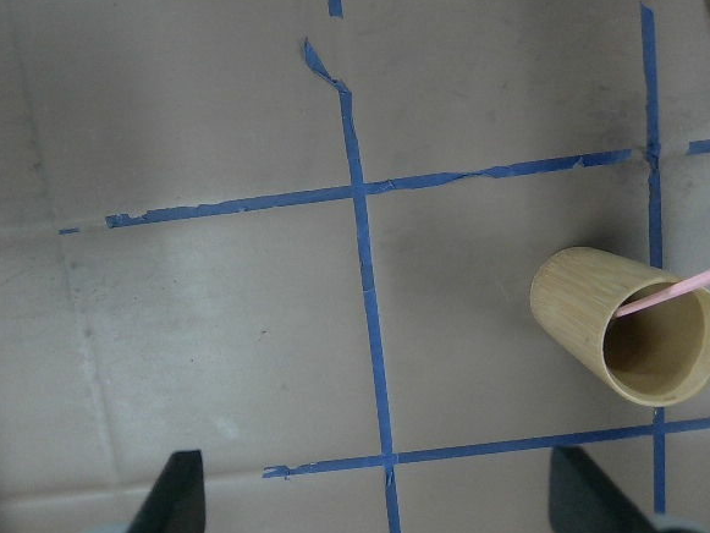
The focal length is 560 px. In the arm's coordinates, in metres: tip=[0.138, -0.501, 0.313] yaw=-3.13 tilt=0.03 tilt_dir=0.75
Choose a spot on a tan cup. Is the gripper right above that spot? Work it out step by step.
Tan cup: at (655, 355)
Spot straight below the gripper: (356, 282)
Gap right in the picture ~ 0.210 m
Gap up in the picture ~ -0.042 m
Picture right, in the arm's axes = (cos(yaw), sin(yaw)) = (cos(-3.13), sin(-3.13)) = (-1.000, -0.012)
Picture up, in the arm's axes = (-sin(yaw), cos(yaw)) = (0.012, -1.000)
Move = gap right * picture right + gap up * picture up = 0.210 * (-1.000, -0.012) + (-0.042) * (0.012, -1.000) = (-0.211, 0.039) m
New position = tip + move = (0.138, -0.501) + (-0.211, 0.039) = (-0.073, -0.462) m
Length of the move = sqrt((-0.211)**2 + 0.039**2) = 0.215 m
Lined up (within 0.02 m)? 0.215 >= 0.02, so no
